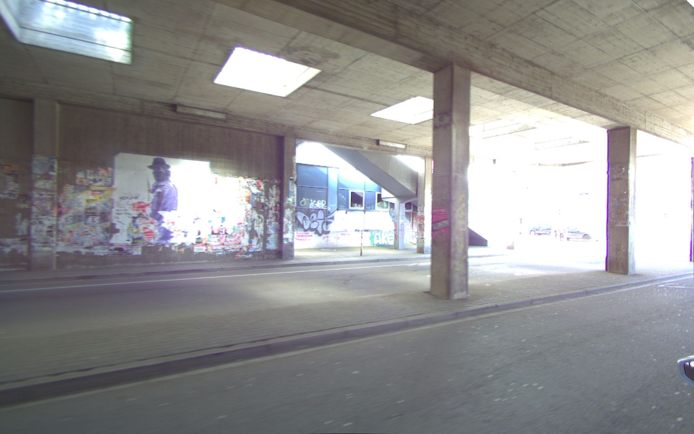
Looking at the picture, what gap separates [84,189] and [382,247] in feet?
41.8

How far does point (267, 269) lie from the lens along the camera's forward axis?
10988 millimetres

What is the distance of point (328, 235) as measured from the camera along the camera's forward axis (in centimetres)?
1852

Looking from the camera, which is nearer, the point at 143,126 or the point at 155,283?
the point at 155,283

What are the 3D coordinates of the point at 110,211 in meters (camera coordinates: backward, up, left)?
(-10.64, 0.24, 7.16)

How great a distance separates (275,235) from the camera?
526 inches

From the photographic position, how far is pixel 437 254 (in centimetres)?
648

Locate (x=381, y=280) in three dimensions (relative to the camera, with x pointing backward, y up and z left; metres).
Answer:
(-8.73, -1.43, -0.77)

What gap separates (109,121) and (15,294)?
5.62 m

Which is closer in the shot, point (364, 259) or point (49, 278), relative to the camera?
point (49, 278)

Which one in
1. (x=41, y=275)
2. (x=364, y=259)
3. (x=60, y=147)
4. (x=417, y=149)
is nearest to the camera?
(x=41, y=275)

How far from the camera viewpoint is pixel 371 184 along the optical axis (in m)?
19.9

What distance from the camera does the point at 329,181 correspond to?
728 inches

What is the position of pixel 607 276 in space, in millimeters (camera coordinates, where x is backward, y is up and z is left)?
(-9228, -1412, -6680)

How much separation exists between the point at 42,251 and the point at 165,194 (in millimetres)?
3399

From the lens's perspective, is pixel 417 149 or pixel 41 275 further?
pixel 417 149

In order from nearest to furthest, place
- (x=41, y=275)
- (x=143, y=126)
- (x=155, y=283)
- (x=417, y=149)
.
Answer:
1. (x=155, y=283)
2. (x=41, y=275)
3. (x=143, y=126)
4. (x=417, y=149)

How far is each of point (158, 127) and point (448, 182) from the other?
951cm

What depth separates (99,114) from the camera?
10495 mm

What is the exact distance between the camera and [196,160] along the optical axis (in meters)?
11.9

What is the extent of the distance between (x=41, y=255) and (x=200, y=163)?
4896 millimetres

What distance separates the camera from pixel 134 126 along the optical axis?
1092 centimetres

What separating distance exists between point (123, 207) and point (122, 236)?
828 mm
